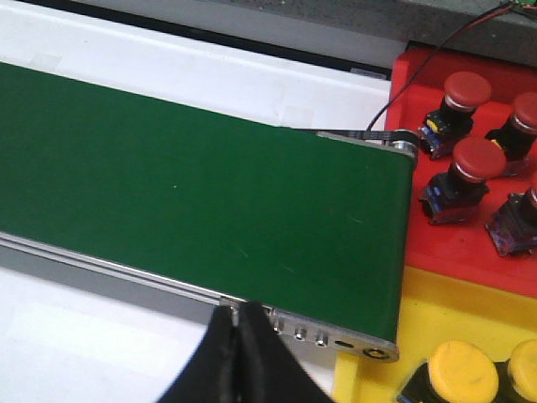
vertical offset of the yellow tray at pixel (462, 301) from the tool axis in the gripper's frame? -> down 11.5 cm
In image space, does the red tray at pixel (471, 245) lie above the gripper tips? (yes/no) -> yes
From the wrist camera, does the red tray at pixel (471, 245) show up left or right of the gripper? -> right
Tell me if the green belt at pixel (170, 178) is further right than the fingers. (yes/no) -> no
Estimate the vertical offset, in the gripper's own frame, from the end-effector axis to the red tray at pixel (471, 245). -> down 9.1 cm
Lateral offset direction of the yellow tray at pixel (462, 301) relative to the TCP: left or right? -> right
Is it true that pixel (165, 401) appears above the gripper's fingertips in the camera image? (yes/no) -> no
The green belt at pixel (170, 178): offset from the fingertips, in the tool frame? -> left 5.1 cm / down 2.4 cm / forward 23.0 cm
